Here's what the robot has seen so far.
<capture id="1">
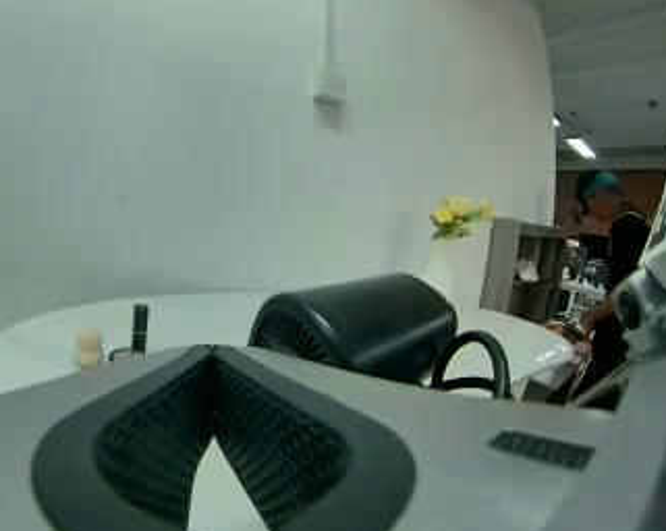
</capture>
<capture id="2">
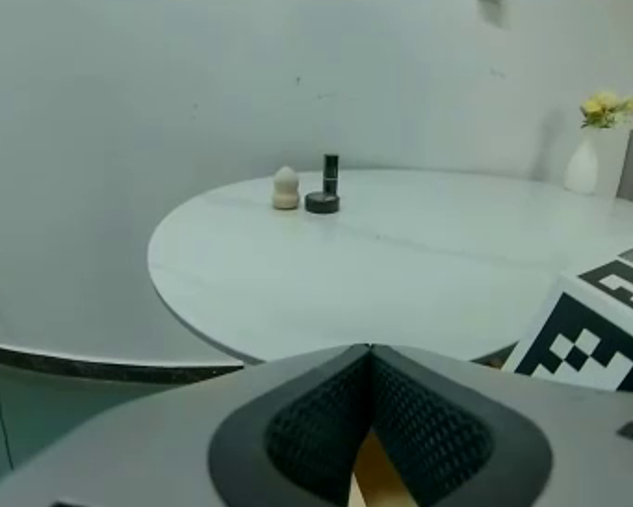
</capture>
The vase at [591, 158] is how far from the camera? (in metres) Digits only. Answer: 0.544
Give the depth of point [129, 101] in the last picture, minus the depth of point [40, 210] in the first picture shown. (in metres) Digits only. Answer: 0.126
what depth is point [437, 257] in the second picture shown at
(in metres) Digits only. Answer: 0.281
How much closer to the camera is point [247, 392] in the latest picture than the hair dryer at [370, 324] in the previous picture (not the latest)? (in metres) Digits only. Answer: 0.075
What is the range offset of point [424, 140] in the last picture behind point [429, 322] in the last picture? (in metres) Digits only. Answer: 0.518
